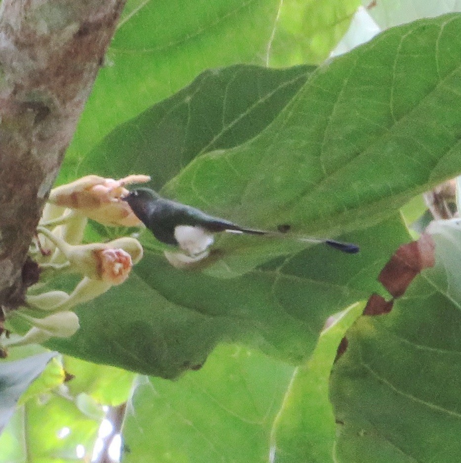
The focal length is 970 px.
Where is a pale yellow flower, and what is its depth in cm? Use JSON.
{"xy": [100, 257], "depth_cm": 42.0}
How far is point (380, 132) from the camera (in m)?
0.42
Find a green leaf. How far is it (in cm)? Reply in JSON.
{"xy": [226, 307], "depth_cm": 51.6}
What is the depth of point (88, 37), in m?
0.38
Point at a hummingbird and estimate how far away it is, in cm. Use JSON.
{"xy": [196, 223], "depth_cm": 43.4}
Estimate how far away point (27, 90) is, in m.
0.38
